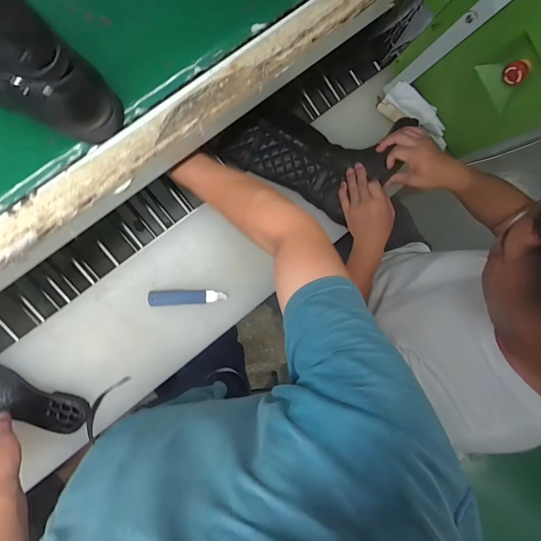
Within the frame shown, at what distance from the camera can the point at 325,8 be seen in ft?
1.250

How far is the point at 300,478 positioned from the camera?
207 mm

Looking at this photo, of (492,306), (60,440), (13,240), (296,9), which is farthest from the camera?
(60,440)

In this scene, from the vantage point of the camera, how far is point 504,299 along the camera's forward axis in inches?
15.70

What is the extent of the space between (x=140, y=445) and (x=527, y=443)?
1.710ft

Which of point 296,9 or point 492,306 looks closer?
point 296,9

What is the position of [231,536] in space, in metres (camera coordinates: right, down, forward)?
(-0.023, 0.156, 0.191)

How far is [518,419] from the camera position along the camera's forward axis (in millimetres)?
459

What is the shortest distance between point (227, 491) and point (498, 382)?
0.425m

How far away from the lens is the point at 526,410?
1.459 ft

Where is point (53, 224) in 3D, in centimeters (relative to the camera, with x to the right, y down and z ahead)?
(-23.1, -4.9, 34.7)

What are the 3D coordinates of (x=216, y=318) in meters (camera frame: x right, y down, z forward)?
(-0.117, 0.105, 0.710)

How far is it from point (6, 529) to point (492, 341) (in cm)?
73.0

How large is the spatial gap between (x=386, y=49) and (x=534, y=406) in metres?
0.750

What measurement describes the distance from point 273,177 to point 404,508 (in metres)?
0.599

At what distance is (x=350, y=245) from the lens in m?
0.686

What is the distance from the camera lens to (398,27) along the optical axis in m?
0.687

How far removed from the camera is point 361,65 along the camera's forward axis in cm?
79.6

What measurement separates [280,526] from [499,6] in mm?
690

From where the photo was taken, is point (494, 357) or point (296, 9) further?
point (494, 357)

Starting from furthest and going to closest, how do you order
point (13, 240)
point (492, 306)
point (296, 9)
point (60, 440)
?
point (60, 440) > point (492, 306) > point (296, 9) > point (13, 240)

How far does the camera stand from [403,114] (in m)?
0.728

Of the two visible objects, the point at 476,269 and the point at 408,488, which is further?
the point at 476,269
